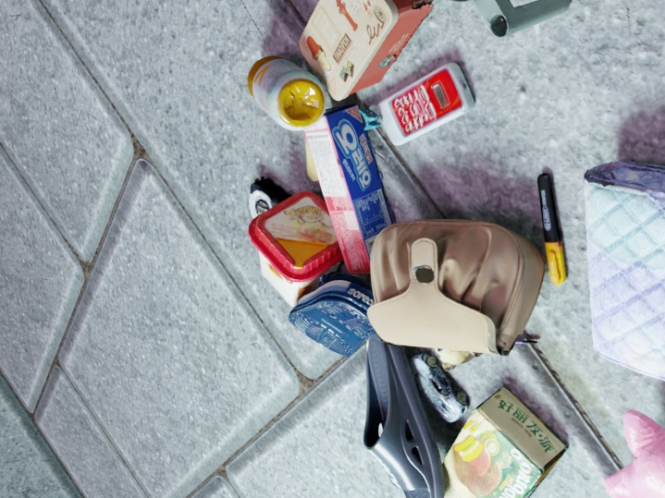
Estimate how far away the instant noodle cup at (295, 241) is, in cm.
115.1
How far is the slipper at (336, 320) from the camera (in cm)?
111.7
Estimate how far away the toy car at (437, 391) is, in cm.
113.3
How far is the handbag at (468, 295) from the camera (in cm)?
94.2
